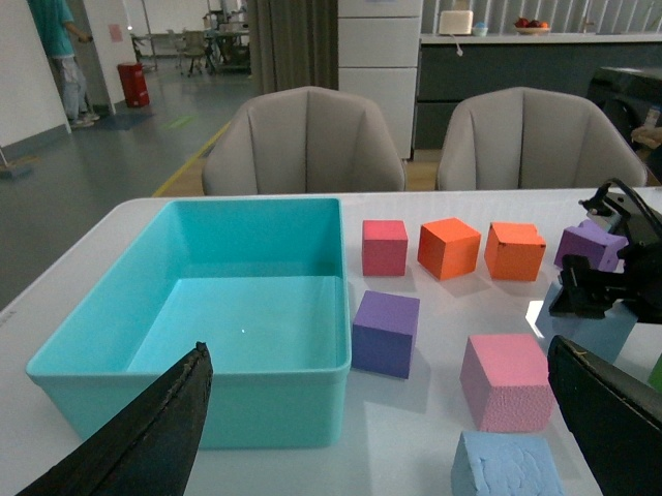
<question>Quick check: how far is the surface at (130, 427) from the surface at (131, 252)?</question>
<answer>422 millimeters.</answer>
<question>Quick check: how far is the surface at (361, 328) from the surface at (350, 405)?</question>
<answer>74 millimeters.</answer>
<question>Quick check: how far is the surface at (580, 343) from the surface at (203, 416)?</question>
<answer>415 millimeters.</answer>
